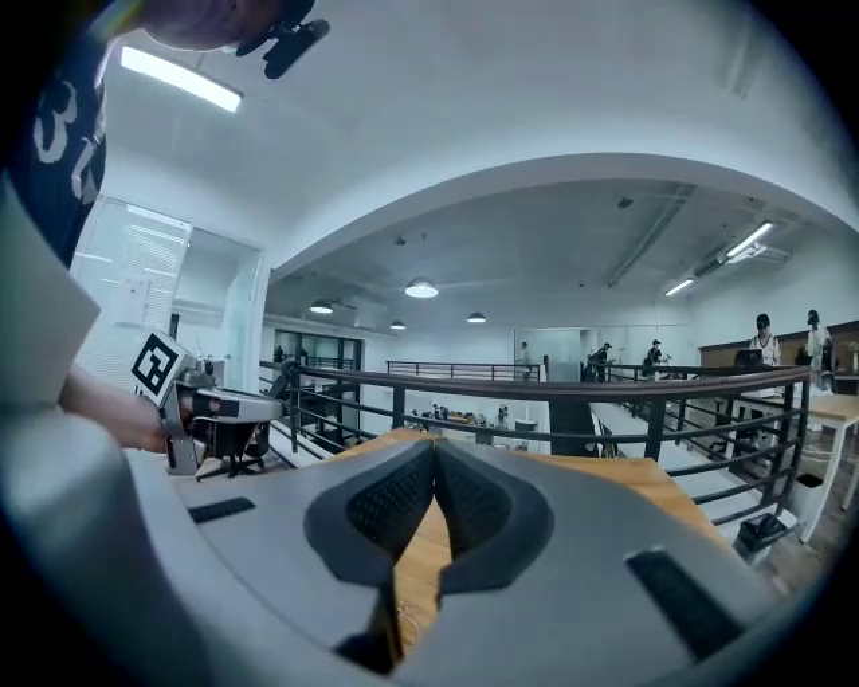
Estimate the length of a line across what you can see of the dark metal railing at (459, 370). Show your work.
Actual size ≈ 516.9 cm
Edge pixels: (388, 368), (538, 373)
Size in the image = √((538 − 388)² + (373 − 368)²) = 150 px
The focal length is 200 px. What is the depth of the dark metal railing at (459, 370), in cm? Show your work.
Distance = focal length × actual size / size in the image = 200 × 516.9 / 150 = 689.2 cm
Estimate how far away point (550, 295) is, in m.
5.27
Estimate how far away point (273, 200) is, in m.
1.98
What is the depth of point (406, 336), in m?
7.29
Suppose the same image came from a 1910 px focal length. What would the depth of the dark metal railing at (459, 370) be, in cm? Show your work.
Distance = focal length × actual size / size in the image = 1910 × 516.9 / 150 = 6581.9 cm
